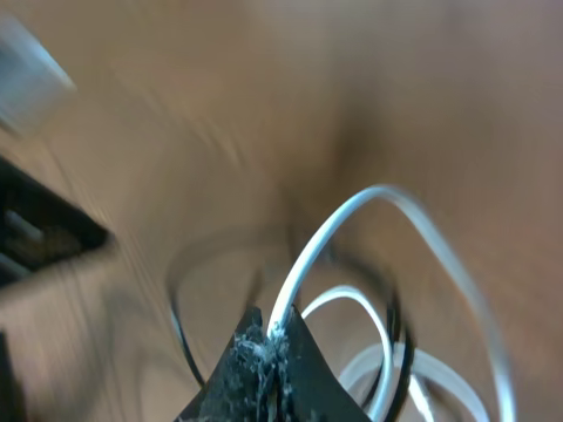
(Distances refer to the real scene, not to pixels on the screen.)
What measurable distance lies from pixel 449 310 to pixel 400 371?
0.05 m

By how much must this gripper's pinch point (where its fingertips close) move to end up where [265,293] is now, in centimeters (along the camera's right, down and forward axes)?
(-0.9, 3.9, 24.2)

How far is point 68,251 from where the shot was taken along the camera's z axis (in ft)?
0.68

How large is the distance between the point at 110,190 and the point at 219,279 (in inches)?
10.41

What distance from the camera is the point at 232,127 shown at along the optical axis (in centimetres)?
46.4

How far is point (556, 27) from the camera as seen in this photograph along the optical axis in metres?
0.32

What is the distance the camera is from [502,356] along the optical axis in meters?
0.24

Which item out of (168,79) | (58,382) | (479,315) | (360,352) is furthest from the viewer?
(168,79)

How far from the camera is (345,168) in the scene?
357 millimetres

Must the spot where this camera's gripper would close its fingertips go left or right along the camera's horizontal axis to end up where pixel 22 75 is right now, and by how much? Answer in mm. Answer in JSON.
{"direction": "left", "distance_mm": 121}

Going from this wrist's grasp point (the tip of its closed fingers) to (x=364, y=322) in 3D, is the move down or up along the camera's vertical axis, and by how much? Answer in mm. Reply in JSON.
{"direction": "down", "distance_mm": 49}

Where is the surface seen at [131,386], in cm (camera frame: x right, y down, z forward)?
(-14.6, 17.1, 36.2)

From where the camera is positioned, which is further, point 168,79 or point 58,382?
point 168,79

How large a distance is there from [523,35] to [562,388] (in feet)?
0.91

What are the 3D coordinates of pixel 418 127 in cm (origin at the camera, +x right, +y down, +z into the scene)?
(11.9, -7.4, 33.9)

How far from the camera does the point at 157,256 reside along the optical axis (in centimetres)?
42.5

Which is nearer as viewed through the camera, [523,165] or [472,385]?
[472,385]

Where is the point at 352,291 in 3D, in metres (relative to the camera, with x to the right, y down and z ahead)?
(0.055, 0.063, 0.301)

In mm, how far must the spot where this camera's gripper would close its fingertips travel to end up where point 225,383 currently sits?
36

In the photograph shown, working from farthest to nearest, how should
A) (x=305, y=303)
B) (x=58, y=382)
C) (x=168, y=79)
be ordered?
(x=168, y=79)
(x=58, y=382)
(x=305, y=303)

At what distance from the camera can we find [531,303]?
24.4cm

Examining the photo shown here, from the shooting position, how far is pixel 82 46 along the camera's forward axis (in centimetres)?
71.6

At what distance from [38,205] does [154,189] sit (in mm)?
304

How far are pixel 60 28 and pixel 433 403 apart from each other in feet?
2.68

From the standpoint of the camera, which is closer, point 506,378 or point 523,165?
point 506,378

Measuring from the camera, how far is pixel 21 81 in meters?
0.18

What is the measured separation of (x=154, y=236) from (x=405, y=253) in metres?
0.29
